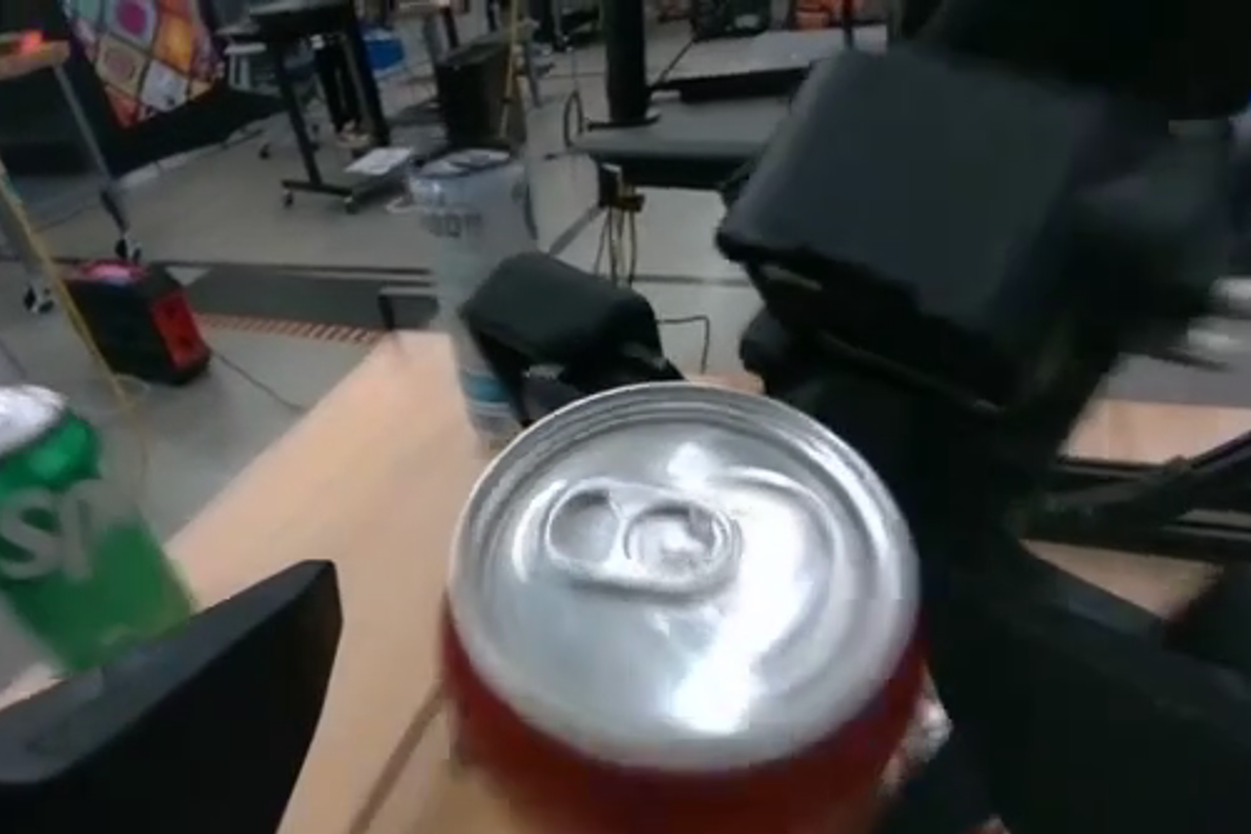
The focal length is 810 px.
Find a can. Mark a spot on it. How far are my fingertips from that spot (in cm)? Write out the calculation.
Where the fingertips would meet: at (631, 598), depth: about 11.0 cm
Can: at (680, 637), depth: about 9.5 cm
Ahead = object depth - fingertip depth = 9.5 - 11.0 = -1.5 cm
Right of the fingertips: about 0.4 cm
Down from the fingertips: about 0.2 cm
Distance = sqrt(ahead^2 + right^2 + down^2) = sqrt((-1.5)^2 + 0.4^2 + 0.2^2) = 1.6 cm
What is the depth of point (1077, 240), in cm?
9.8
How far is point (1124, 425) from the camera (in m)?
0.61
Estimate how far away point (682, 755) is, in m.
0.09
